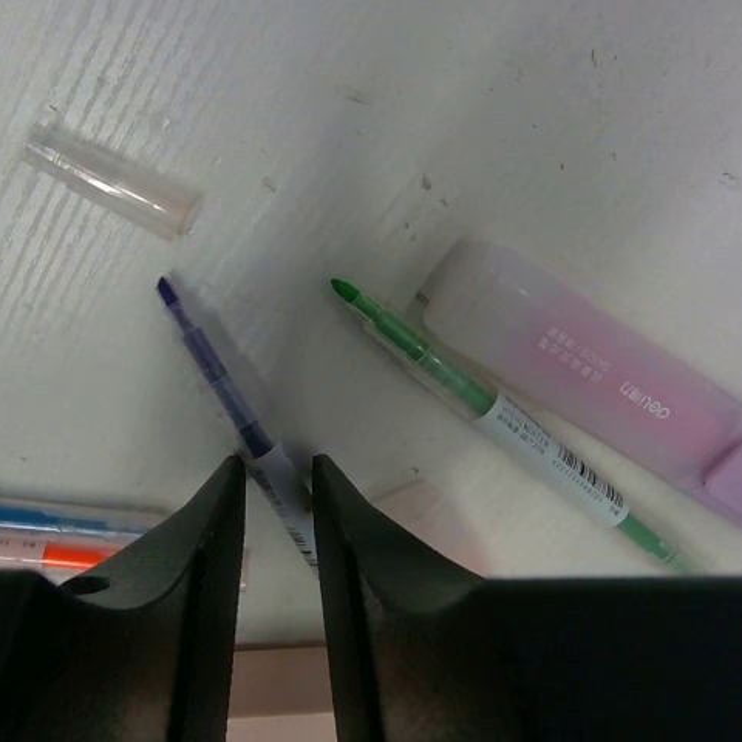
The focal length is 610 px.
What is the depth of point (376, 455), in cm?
15.0
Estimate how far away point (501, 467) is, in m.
0.151
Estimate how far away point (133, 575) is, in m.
0.077
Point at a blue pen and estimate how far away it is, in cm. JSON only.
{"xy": [272, 470], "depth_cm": 14.7}
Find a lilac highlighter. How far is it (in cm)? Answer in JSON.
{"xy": [498, 309], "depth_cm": 12.7}
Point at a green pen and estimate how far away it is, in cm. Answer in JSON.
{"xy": [475, 398], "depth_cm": 13.8}
